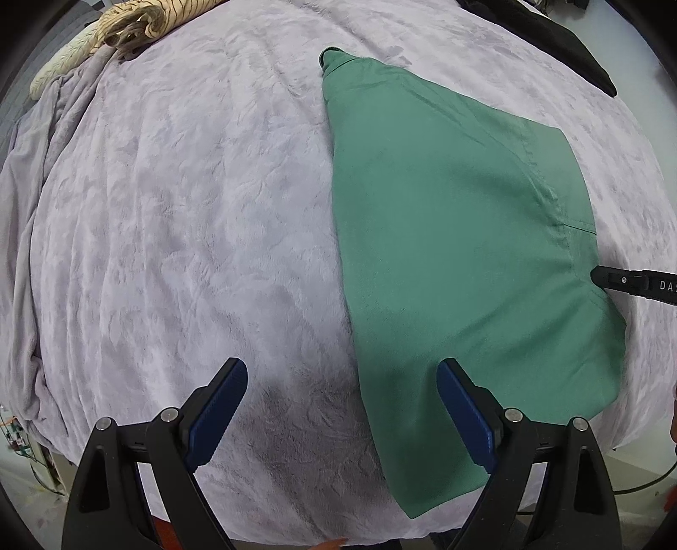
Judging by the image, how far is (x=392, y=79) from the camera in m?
0.163

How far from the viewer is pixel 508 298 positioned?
140mm

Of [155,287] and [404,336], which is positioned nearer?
[404,336]

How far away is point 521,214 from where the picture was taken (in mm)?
148

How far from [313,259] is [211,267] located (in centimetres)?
8.1

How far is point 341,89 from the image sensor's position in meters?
0.165

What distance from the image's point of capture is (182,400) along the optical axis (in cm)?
16.4

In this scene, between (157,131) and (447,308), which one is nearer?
(447,308)

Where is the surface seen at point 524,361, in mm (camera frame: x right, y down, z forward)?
(122, 49, 136)

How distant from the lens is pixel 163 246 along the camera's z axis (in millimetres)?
187

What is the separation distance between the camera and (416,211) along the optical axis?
0.147 metres

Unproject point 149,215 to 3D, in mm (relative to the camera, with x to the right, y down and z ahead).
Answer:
(-182, -69, 192)

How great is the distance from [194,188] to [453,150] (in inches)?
8.63

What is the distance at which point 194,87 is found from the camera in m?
0.228

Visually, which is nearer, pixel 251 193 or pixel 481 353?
pixel 481 353

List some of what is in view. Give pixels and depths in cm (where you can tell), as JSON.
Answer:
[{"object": "striped beige cloth", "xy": [127, 26]}, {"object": "lilac plush blanket", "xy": [169, 211], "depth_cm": 19.5}, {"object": "green garment", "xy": [456, 253], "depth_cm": 14.3}, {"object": "black garment", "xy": [563, 46]}]

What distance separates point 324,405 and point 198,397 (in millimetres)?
105
